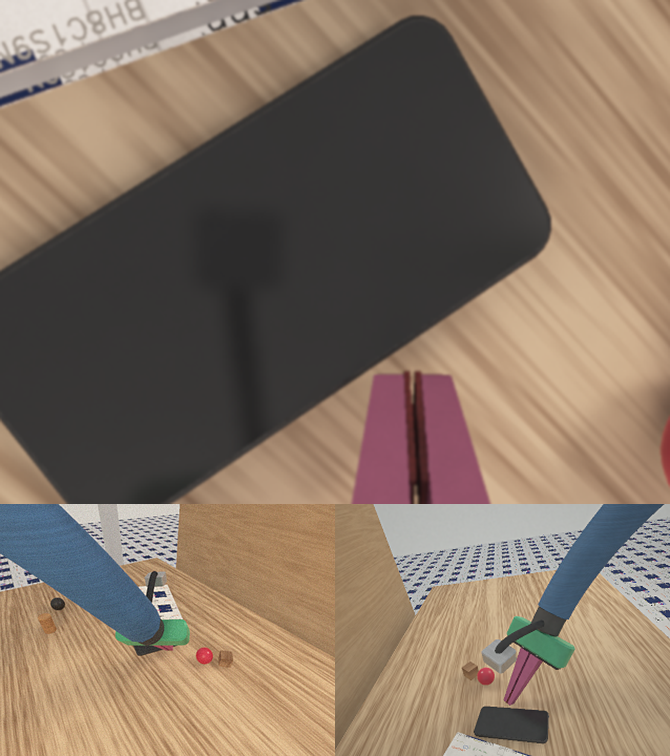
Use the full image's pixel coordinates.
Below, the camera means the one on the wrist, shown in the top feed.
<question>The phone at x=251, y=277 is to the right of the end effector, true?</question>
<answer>Nope.</answer>
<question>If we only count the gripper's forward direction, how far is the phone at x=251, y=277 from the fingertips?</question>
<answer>~0.5 inches.</answer>
